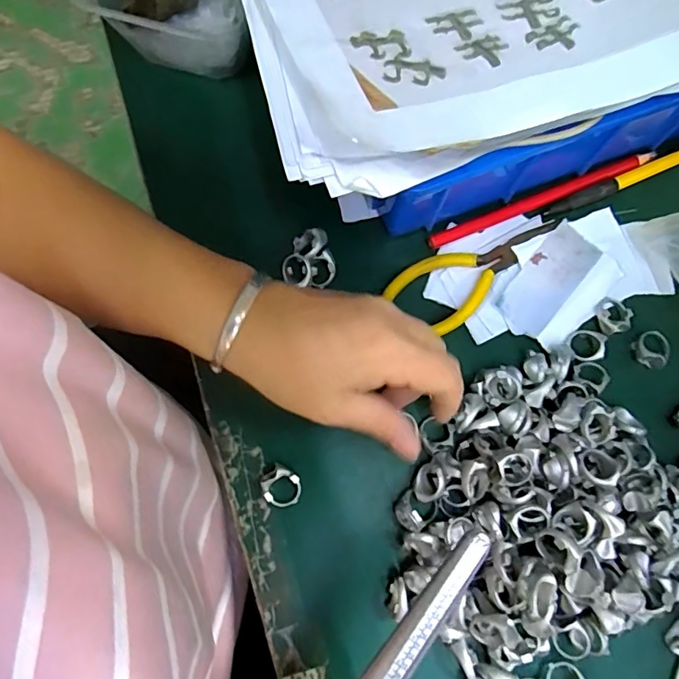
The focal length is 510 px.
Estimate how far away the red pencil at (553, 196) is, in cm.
33.4
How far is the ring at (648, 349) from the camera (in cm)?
31.7
